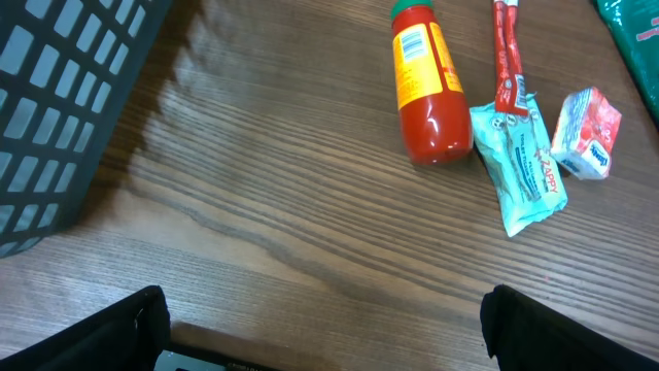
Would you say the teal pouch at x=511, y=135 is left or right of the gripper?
Right
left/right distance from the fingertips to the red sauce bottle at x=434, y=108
Right 8.9 centimetres
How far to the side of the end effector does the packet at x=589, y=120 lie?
Right 24.1 centimetres
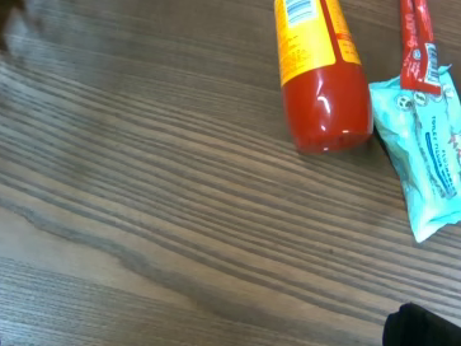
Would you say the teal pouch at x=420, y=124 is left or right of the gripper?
Right
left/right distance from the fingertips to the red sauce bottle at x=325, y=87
Right 8.9 centimetres
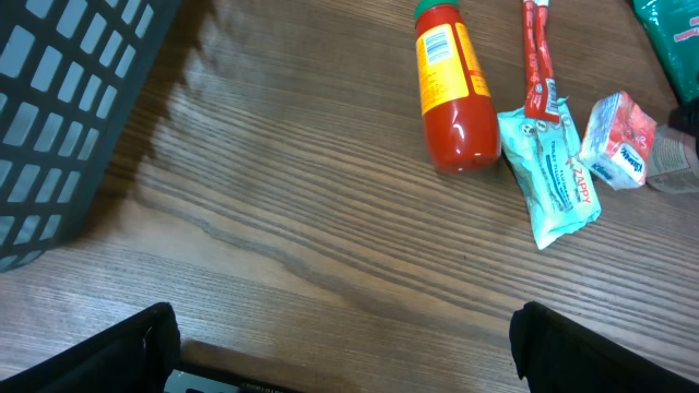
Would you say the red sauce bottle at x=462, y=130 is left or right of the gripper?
Right
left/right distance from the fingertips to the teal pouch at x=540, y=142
Right 16.9 centimetres
